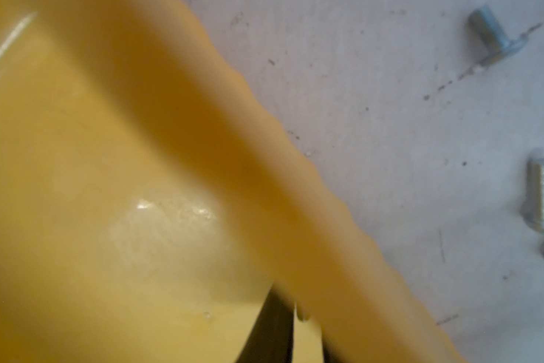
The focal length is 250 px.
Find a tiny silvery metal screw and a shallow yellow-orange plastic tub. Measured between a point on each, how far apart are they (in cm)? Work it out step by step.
Tiny silvery metal screw: at (502, 47), depth ≈ 7.8 cm
Shallow yellow-orange plastic tub: at (140, 198), depth ≈ 8.7 cm
Gap in the image plane ≈ 12.8 cm
Depth gap = 8.7 - 7.8 = 0.9 cm
Total distance = √(gap in the image plane² + depth gap²) = √(12.8² + 0.9²) = 12.8 cm
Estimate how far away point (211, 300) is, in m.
0.10
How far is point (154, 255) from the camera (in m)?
0.09
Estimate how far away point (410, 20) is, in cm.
7.6
